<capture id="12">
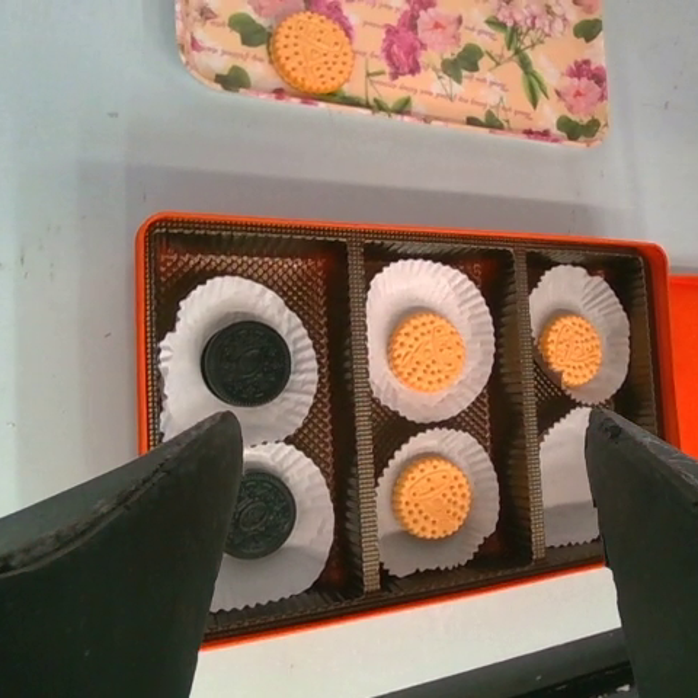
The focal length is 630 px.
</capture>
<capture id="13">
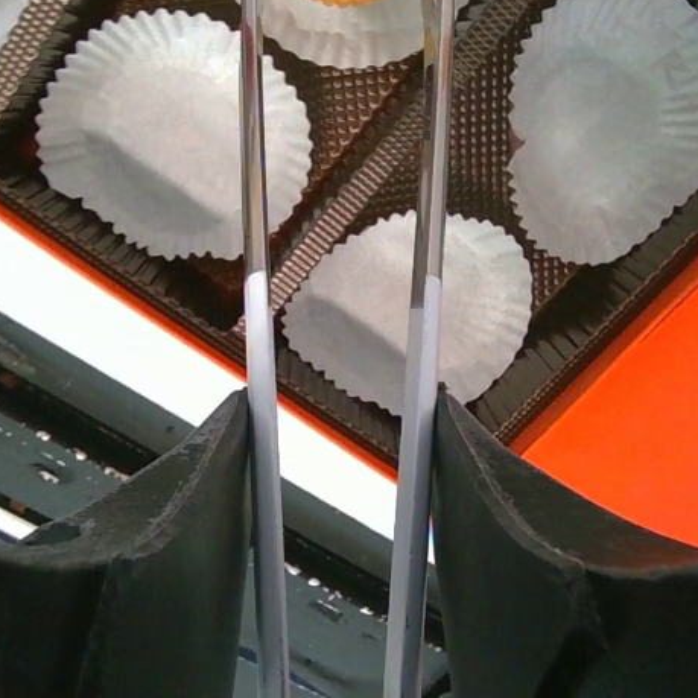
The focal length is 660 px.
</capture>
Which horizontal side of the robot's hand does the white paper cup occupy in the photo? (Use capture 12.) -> right
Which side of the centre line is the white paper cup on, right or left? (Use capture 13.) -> left
